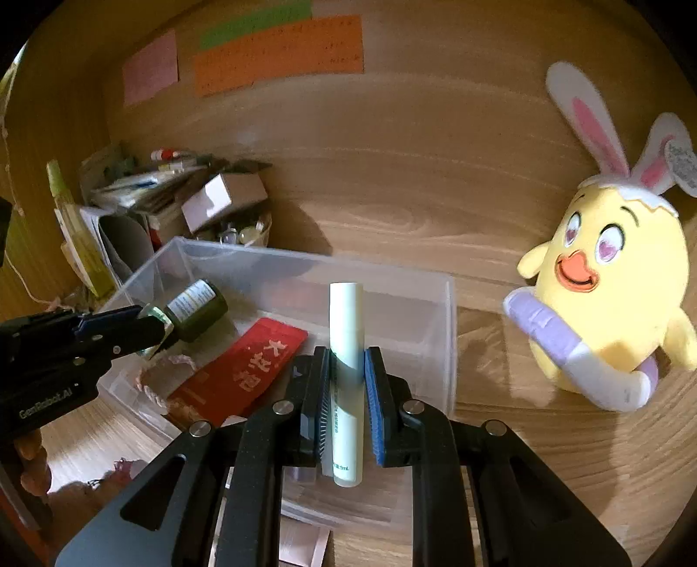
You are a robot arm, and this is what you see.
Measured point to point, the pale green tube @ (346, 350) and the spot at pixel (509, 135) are 23.3 centimeters apart.
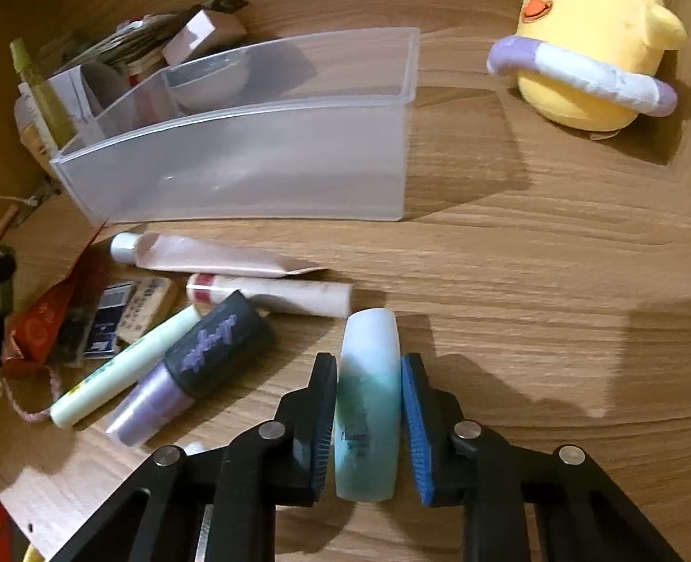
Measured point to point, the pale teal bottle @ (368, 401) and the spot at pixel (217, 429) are 6.9 centimeters apart.
